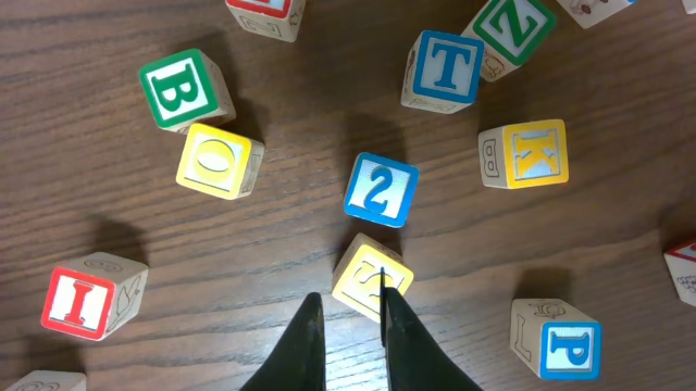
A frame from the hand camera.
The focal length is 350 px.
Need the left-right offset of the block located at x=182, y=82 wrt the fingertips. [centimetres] 7.5 cm to the left.
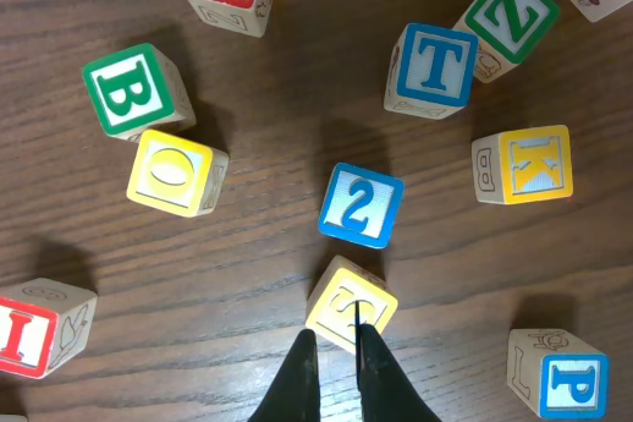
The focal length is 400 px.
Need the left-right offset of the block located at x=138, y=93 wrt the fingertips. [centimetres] 7.6 cm to the left.
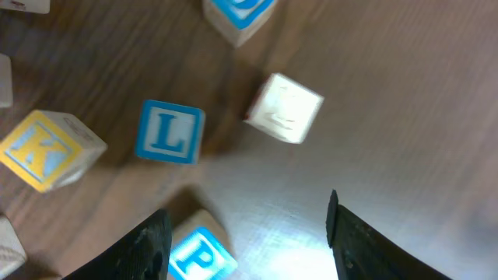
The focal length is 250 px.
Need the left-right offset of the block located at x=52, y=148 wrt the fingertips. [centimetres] 9.7 cm to the left.
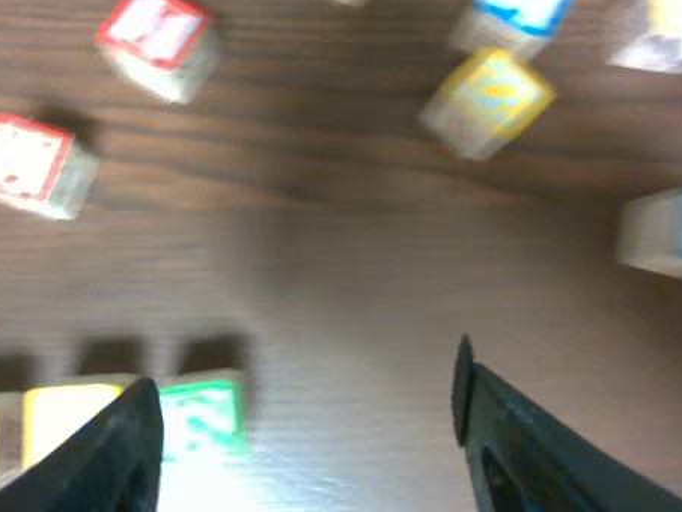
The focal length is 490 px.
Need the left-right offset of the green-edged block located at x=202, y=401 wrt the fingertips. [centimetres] 3.5 cm to the left.
